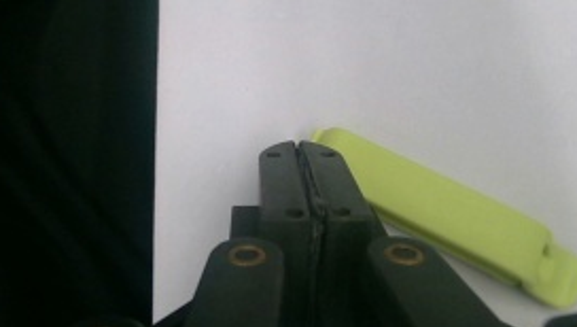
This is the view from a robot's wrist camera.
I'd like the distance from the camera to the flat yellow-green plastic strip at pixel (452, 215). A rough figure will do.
Approximately 10 cm.
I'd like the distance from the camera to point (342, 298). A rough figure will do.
Approximately 8 cm.
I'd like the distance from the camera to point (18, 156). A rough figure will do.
Approximately 21 cm.
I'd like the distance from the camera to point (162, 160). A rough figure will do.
Approximately 11 cm.
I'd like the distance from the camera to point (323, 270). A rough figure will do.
Approximately 8 cm.
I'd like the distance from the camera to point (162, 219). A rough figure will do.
Approximately 11 cm.
